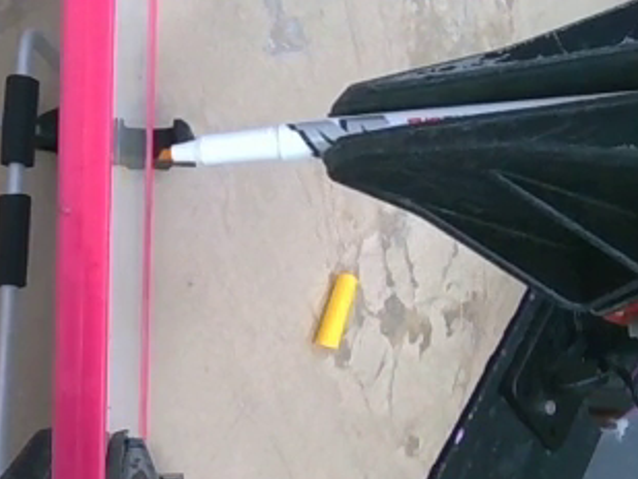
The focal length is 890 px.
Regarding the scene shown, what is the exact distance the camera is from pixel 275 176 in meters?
0.459

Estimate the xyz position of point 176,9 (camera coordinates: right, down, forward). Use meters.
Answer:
(-0.068, -0.107, 0.418)

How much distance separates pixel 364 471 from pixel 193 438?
12.4 centimetres

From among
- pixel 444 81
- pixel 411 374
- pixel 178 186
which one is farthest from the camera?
pixel 411 374

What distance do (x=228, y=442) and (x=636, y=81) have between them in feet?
0.889

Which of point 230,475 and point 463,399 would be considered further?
point 463,399

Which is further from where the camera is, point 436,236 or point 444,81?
point 436,236

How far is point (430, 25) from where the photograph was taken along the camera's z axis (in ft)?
1.826

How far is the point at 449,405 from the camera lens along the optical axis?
55.2 centimetres

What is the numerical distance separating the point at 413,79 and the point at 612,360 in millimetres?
451

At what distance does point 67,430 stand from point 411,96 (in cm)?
14.9

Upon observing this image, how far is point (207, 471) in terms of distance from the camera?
41.6 cm

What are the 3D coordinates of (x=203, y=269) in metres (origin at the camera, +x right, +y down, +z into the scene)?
(-0.056, 0.014, 0.421)

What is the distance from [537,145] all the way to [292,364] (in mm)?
273

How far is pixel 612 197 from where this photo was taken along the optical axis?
226 mm

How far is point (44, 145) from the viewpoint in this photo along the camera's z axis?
34.6cm

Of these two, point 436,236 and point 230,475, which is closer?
point 230,475

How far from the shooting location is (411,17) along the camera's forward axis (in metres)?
0.544

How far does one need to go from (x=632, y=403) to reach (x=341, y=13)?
0.364m

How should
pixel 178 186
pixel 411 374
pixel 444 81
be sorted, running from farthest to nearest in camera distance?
pixel 411 374 > pixel 178 186 > pixel 444 81

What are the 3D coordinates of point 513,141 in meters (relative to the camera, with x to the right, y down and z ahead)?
(0.041, -0.021, 0.209)

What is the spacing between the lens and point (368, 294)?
0.505 meters

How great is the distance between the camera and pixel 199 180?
42.2 centimetres
